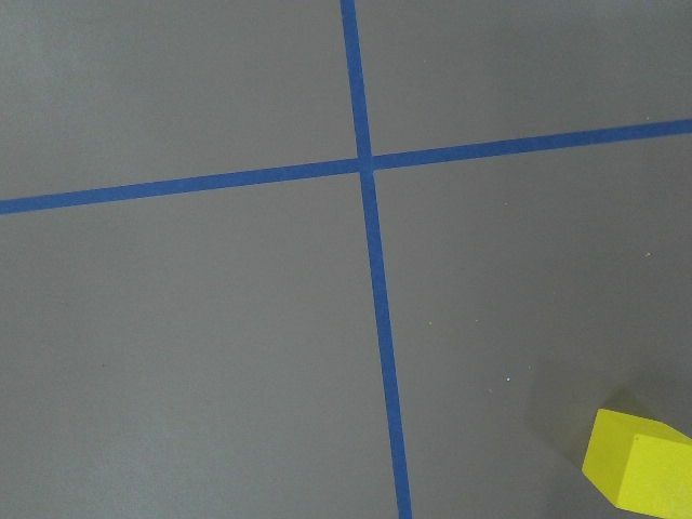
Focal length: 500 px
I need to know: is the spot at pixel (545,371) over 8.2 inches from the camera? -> yes
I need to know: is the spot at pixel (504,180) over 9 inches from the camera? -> yes
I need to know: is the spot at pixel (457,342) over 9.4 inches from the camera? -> yes
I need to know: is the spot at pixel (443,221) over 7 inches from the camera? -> yes
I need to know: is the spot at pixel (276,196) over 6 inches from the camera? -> yes
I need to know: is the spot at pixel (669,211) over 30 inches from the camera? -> no
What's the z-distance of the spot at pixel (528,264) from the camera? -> Looks like 14.1 inches.
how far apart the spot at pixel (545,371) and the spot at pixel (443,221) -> It comes to 5.2 inches.
